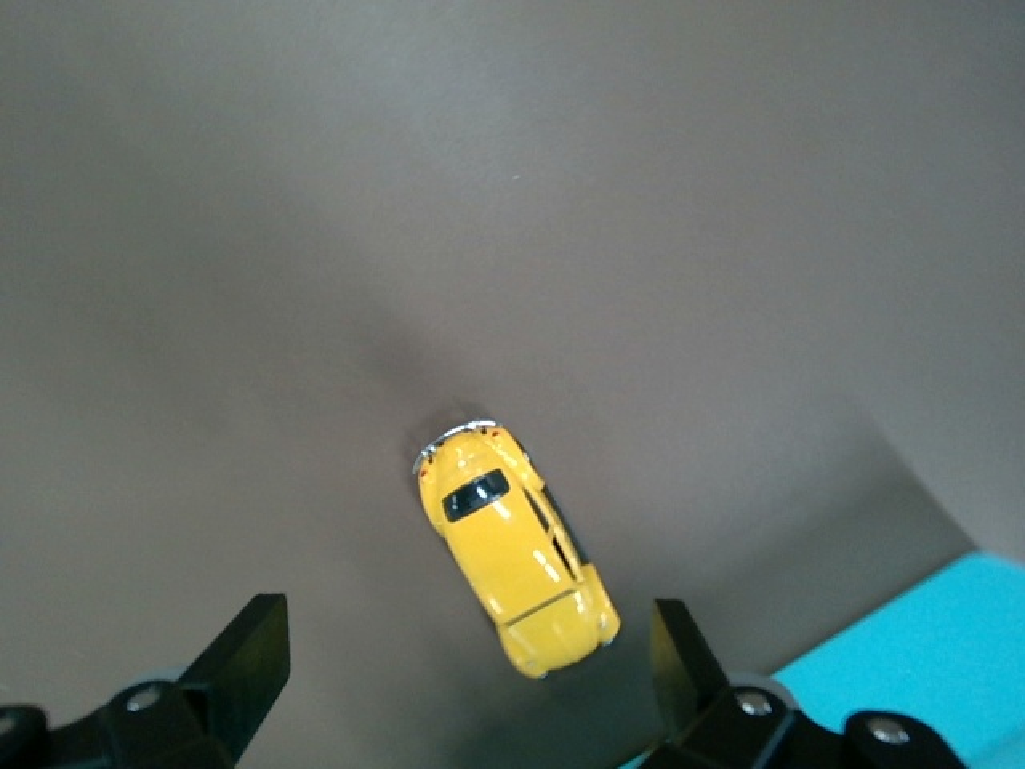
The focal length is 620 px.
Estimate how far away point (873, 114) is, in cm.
24.8
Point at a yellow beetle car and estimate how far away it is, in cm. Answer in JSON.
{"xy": [486, 497], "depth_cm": 23.4}
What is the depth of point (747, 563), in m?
0.27
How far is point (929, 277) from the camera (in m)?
0.26
